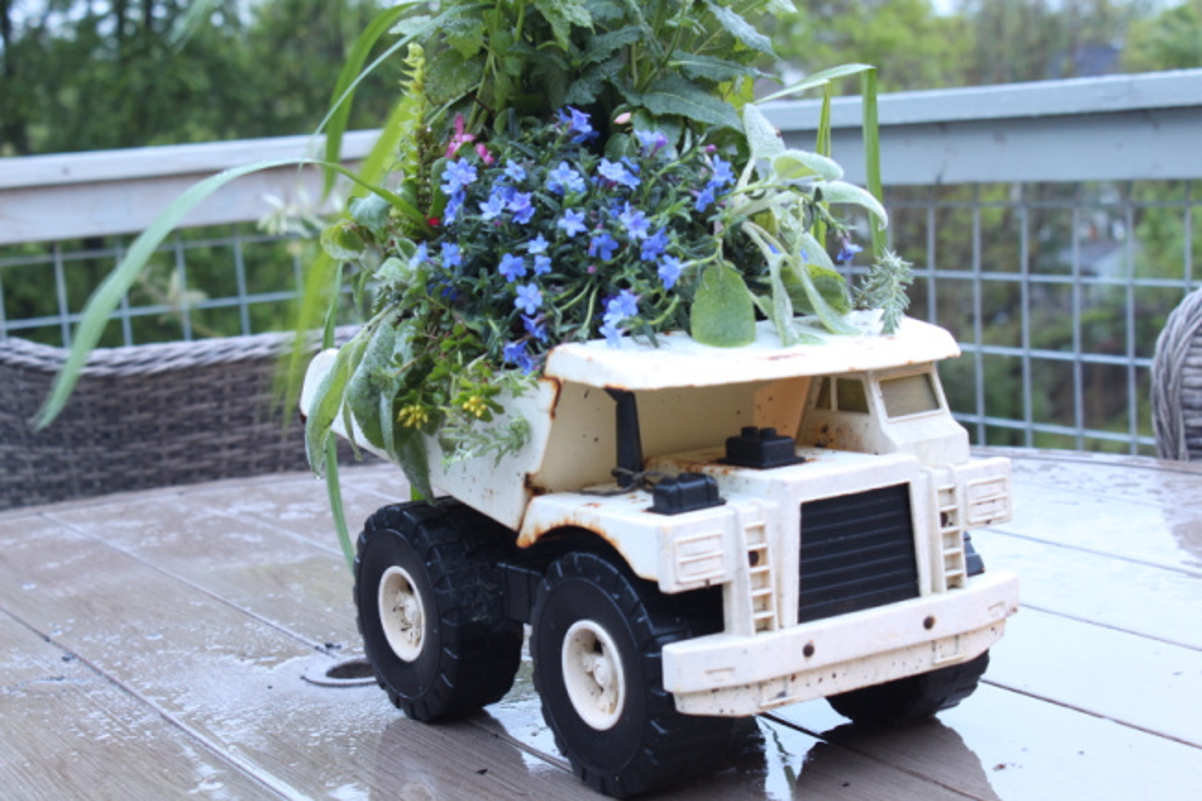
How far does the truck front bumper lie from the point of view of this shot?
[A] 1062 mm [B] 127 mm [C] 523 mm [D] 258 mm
A
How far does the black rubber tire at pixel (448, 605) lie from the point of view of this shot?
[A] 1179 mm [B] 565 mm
A
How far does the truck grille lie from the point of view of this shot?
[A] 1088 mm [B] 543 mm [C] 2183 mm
A
